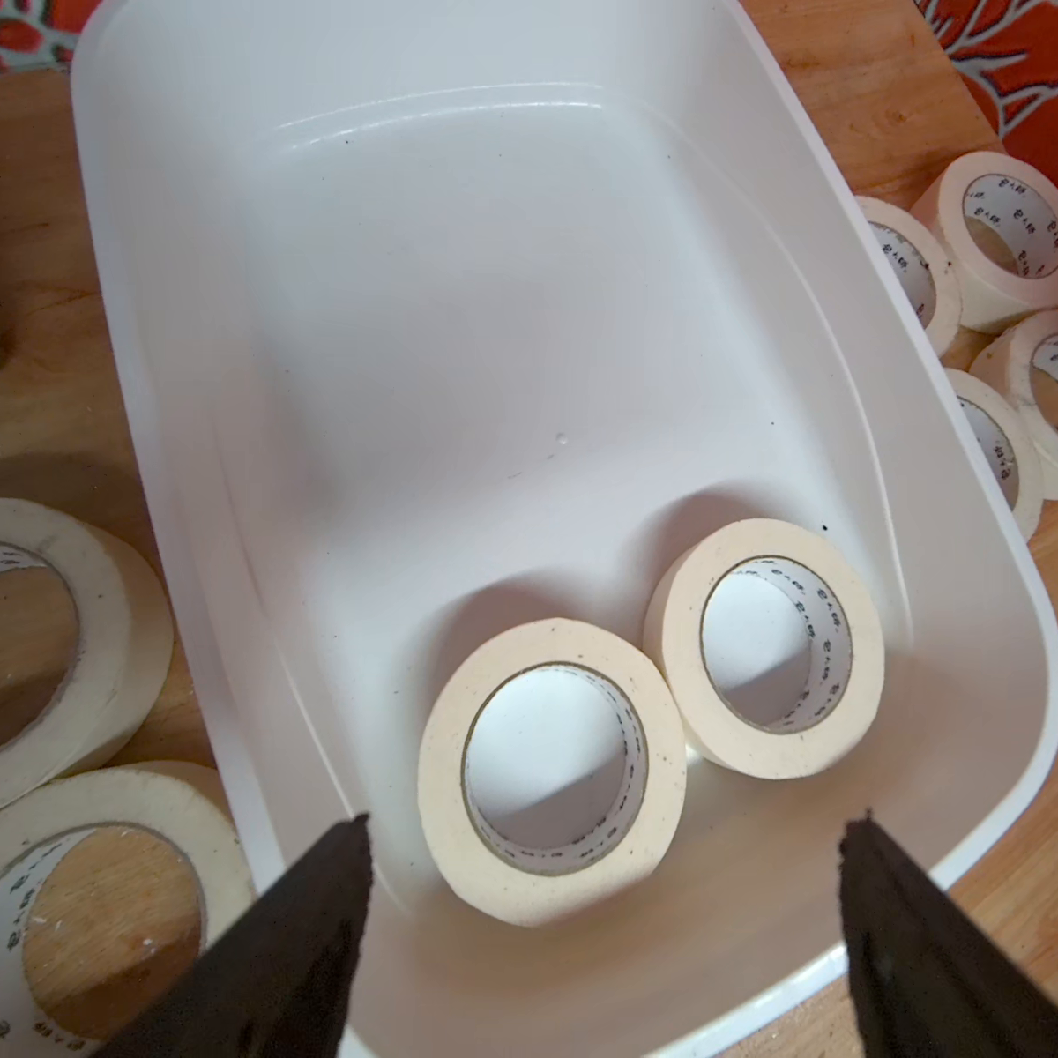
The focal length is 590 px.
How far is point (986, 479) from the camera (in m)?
0.28
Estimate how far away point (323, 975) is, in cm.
8.2
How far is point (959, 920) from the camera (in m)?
0.07
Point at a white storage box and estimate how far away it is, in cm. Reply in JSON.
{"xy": [514, 324], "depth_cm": 34.5}
